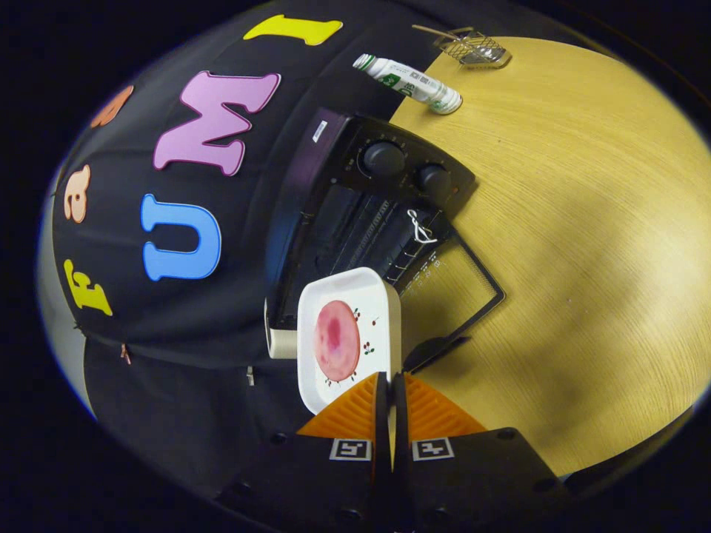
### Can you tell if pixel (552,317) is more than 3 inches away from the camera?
Yep.

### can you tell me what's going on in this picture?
a gripper with orange fingertips is next to a white tray holding something pink, in front of a black oven-like appliance on a wooden table, with colorful letters on a black cloth behind it.

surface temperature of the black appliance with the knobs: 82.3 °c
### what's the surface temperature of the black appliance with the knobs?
its surface temperature is 82.3 °c.

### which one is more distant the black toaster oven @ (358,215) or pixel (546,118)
The black toaster oven @ (358,215) sits farther back.

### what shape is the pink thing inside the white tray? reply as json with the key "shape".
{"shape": "oval"}

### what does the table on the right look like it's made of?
it looks like it's made of light wood or a wood-look laminate.

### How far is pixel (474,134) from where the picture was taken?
Roughly 11 inches.

